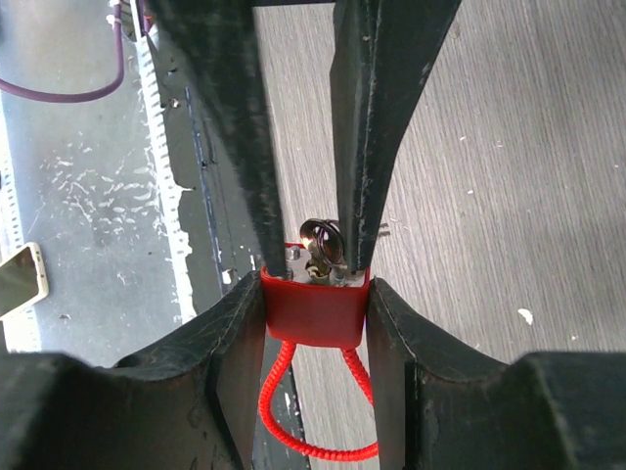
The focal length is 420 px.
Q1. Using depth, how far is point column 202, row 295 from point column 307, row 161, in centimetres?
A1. They're about 17.5 centimetres apart.

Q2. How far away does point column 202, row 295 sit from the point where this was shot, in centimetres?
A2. It's 41.6 centimetres away.

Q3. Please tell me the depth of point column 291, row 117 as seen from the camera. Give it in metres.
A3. 0.344 metres from the camera.

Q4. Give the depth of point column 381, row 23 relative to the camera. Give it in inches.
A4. Its depth is about 3.1 inches.

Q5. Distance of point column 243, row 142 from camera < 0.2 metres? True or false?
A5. True.

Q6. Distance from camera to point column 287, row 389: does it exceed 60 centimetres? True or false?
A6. False.

